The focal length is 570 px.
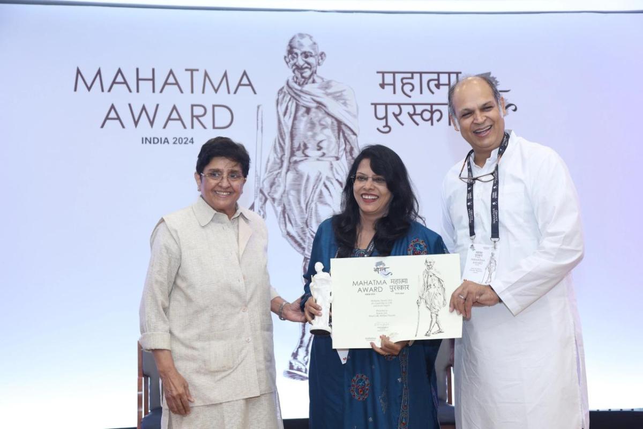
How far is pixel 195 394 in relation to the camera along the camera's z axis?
224 centimetres

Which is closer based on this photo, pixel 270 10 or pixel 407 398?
pixel 407 398

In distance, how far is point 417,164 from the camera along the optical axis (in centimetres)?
437

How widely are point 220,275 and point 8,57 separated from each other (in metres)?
2.90

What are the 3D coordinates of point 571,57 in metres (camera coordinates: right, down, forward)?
(1.92, -1.21, 4.41)

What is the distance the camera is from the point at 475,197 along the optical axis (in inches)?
93.7

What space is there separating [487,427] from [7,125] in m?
3.71

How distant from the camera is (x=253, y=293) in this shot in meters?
2.38

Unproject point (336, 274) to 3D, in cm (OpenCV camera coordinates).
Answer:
(6, 23, 218)

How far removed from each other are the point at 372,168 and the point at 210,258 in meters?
0.75

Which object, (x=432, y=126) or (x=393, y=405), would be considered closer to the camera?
(x=393, y=405)

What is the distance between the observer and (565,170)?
2.29 m

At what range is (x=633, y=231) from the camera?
4379mm

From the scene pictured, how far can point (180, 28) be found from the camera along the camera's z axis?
4195 mm

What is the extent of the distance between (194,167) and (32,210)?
1171 millimetres

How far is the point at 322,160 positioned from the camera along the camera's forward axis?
426 centimetres

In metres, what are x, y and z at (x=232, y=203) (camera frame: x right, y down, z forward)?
(-0.38, -0.05, 2.42)

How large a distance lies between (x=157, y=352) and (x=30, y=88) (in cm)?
275

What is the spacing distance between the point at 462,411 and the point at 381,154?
114 centimetres

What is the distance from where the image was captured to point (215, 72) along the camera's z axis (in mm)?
4219

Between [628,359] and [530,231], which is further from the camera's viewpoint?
[628,359]
